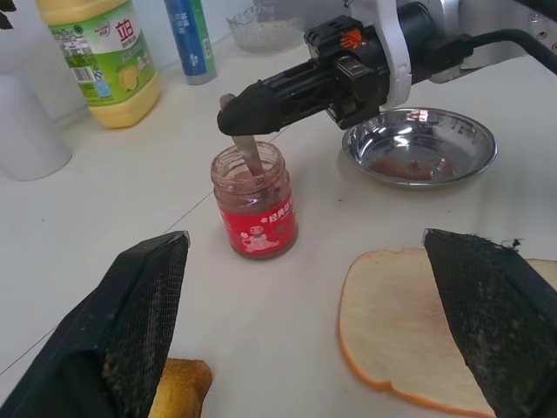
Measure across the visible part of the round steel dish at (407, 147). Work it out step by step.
Real size: about 13.6 cm
Edges: (343, 147), (496, 147)
Size in the image = 496 - 343 = 153 px
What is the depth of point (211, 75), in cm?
60.5
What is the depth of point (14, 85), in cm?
38.2
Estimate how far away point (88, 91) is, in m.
0.464
